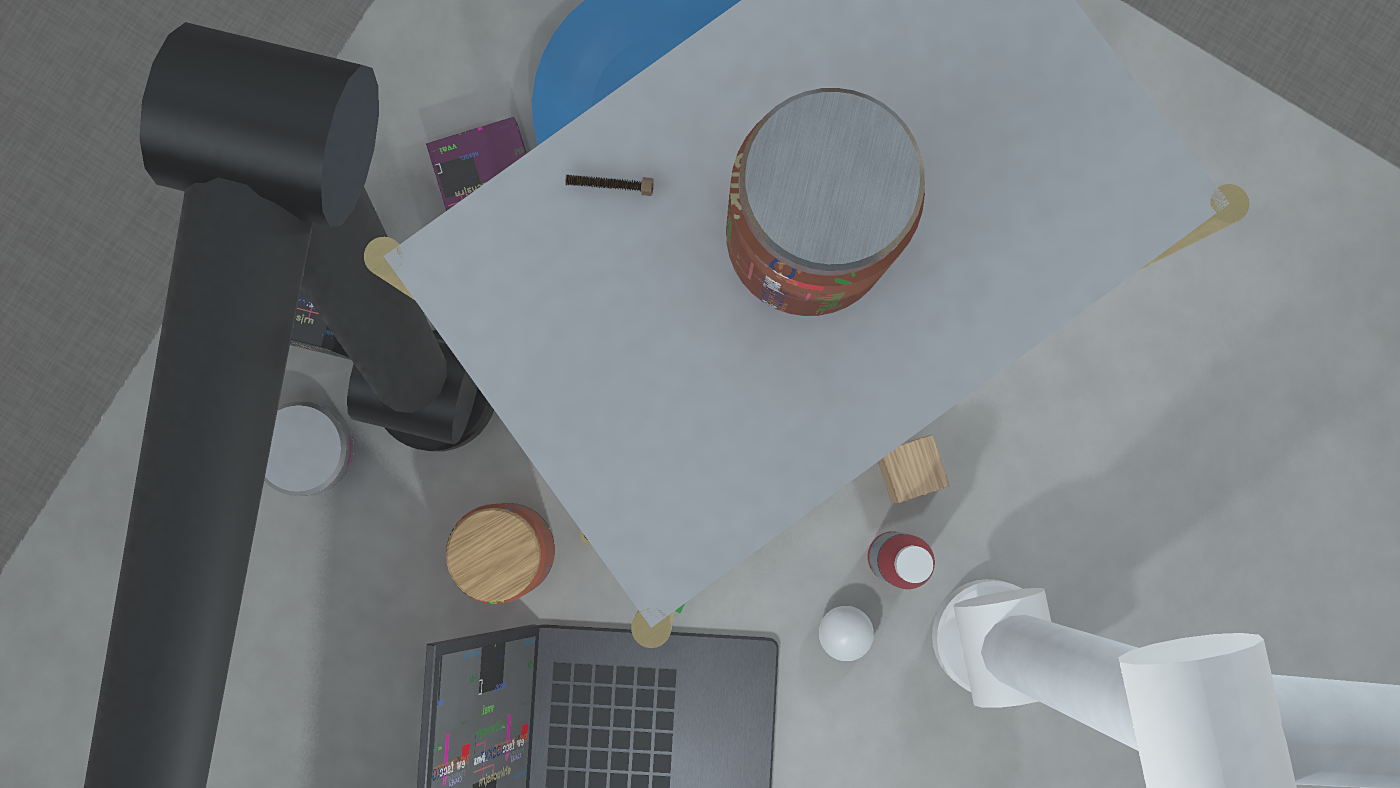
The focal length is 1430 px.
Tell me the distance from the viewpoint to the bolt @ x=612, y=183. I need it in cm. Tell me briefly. The depth is 60 centimeters.
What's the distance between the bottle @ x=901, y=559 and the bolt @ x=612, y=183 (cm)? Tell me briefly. Roughly 64 centimeters in a straight line.
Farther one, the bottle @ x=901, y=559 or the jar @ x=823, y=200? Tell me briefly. My answer is the bottle.
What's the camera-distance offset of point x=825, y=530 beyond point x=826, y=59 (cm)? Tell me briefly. That's about 69 centimeters.
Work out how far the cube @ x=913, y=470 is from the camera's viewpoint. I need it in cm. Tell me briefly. Roughly 126 centimeters from the viewpoint.
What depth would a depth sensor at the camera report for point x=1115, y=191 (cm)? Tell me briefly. 61 centimeters.
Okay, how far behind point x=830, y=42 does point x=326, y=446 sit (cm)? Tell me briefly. Roughly 66 centimeters farther from the camera.
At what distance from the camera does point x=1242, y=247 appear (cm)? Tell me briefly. Around 133 centimeters.
